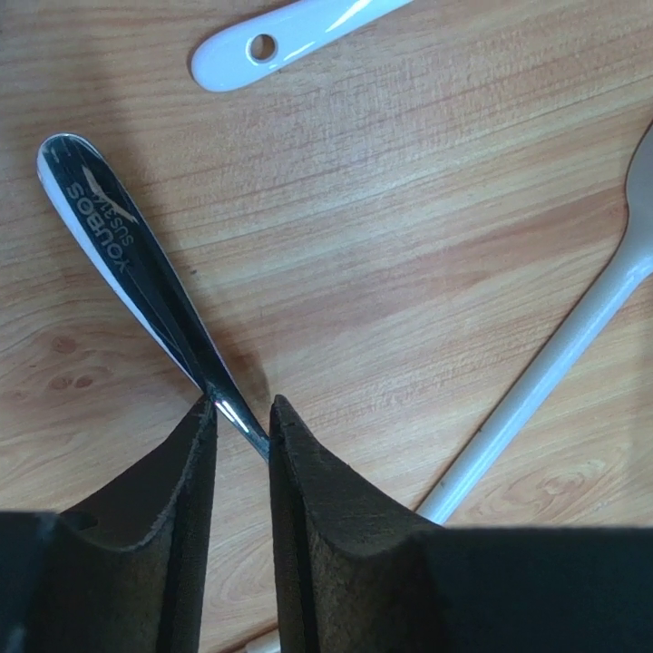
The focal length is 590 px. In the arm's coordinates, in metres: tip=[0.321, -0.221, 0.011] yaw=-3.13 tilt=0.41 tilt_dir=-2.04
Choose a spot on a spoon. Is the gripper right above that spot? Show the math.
Spoon: at (93, 202)
Where the gripper would land: (242, 407)
Gap right in the picture ~ -0.030 m
Gap up in the picture ~ 0.056 m
Picture right, in the arm's axes = (cos(yaw), sin(yaw)) = (cos(-3.13), sin(-3.13)) = (-1.000, -0.012)
Picture up, in the arm's axes = (-sin(yaw), cos(yaw)) = (0.012, -1.000)
Move = gap right * picture right + gap up * picture up = -0.030 * (-1.000, -0.012) + 0.056 * (0.012, -1.000) = (0.031, -0.056) m
Target = tip + move = (0.321, -0.221) + (0.031, -0.056) = (0.352, -0.277) m
Length of the move = sqrt(0.031**2 + (-0.056)**2) = 0.064 m
Lined up (within 0.02 m)? 0.064 >= 0.02, so no
